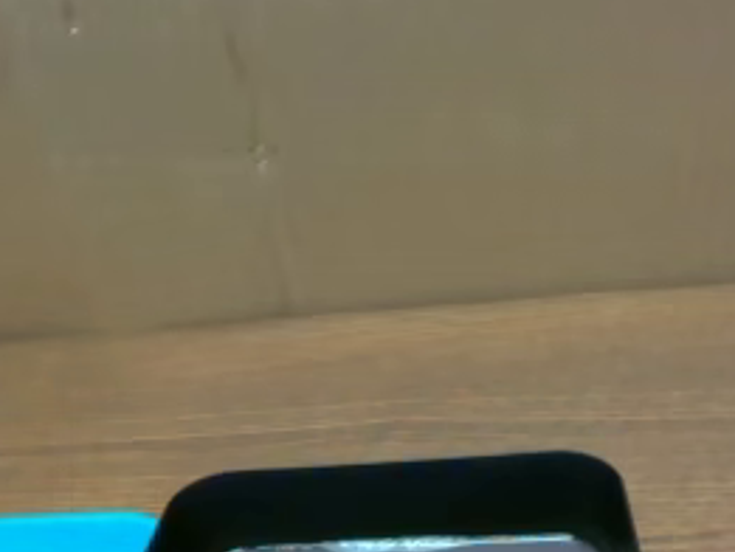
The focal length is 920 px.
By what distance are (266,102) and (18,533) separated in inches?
12.13

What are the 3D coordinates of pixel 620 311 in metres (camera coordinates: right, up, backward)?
(0.160, -0.023, -0.592)

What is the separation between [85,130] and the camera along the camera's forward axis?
619mm

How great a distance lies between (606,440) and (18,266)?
448mm

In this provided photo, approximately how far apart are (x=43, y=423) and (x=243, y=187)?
204 mm

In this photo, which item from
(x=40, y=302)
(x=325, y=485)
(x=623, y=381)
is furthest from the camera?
(x=40, y=302)

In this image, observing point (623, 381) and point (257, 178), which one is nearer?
point (623, 381)

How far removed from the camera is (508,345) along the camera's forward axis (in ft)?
1.86

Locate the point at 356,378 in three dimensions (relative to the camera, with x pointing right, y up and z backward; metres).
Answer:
(-0.007, -0.063, -0.556)

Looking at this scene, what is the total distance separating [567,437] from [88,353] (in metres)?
0.36

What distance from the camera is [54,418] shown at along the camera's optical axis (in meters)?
0.56

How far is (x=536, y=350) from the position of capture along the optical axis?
558 mm

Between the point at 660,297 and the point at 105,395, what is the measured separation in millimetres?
365

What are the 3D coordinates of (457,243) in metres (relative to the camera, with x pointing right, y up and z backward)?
(0.059, 0.021, -0.622)

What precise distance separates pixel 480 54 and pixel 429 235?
0.12 metres

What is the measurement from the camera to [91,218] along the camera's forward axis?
648 mm

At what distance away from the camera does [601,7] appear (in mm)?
548

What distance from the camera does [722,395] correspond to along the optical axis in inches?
18.85

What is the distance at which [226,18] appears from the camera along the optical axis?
1.888 ft

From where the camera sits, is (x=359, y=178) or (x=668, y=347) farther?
(x=359, y=178)

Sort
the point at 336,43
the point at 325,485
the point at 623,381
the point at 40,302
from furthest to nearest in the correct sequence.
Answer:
the point at 40,302
the point at 336,43
the point at 623,381
the point at 325,485

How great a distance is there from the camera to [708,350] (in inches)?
20.76
